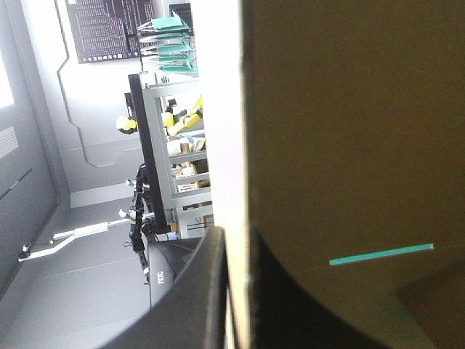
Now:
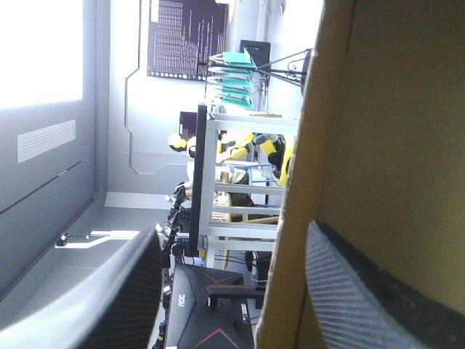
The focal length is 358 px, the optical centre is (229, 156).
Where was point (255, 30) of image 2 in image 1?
out of view
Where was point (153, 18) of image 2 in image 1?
[71, 1]
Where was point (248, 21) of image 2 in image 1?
out of view
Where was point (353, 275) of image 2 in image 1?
on the gripper
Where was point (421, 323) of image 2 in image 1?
on the gripper
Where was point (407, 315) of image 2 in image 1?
on the gripper
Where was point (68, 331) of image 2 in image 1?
on the gripper
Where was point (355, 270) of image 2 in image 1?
on the gripper
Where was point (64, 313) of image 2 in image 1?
on the gripper
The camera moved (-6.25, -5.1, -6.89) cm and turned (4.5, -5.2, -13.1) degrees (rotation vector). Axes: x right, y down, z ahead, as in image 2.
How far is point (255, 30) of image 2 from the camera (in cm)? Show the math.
In image 1: out of view, so can't triangulate
Depth: about 391.1 cm
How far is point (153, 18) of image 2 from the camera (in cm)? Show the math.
In image 1: (71, 1)
Lens distortion: small
Without the rotation = (71, 1) rotated by (-4.5, 5.2, 13.1) degrees = (146, 11)
Parallax in x = 146 - 153 = -7 px, too small to triangulate
Depth: about 367.2 cm
